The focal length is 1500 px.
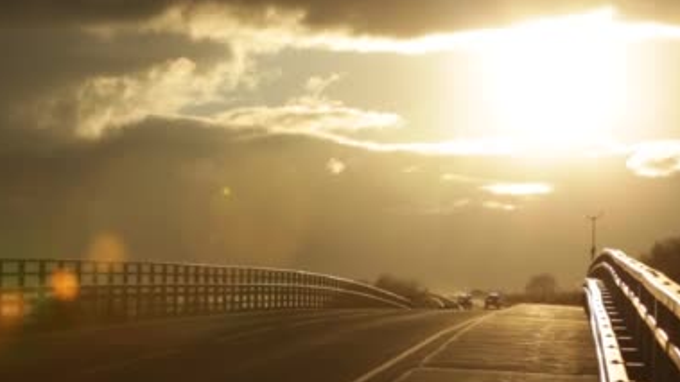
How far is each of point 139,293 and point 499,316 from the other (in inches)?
434

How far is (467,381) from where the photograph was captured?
20529mm

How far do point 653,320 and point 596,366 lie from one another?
9452mm

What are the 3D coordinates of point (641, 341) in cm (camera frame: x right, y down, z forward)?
(348, 174, 1752)

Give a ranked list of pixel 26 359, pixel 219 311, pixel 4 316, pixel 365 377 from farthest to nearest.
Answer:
pixel 219 311 → pixel 4 316 → pixel 26 359 → pixel 365 377

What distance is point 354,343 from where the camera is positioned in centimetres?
2928

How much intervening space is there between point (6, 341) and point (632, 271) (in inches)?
680

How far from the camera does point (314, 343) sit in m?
29.4

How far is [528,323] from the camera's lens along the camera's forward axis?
127 ft

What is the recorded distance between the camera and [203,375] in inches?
847

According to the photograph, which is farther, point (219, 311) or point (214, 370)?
point (219, 311)

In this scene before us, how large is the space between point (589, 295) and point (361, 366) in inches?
387

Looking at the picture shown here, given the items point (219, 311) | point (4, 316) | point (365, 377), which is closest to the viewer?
point (365, 377)

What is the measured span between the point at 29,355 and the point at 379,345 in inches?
262

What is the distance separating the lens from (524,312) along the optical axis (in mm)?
50284

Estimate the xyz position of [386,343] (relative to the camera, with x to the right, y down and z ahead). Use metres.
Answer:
(0.90, 2.95, 29.16)

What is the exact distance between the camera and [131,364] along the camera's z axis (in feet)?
76.7

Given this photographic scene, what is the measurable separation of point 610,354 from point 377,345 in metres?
14.8

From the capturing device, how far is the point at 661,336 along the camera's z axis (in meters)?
12.4

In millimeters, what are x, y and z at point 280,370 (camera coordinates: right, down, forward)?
(-891, 2699, 22586)

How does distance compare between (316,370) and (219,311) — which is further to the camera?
(219,311)

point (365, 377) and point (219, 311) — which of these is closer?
point (365, 377)

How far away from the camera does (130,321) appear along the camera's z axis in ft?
131
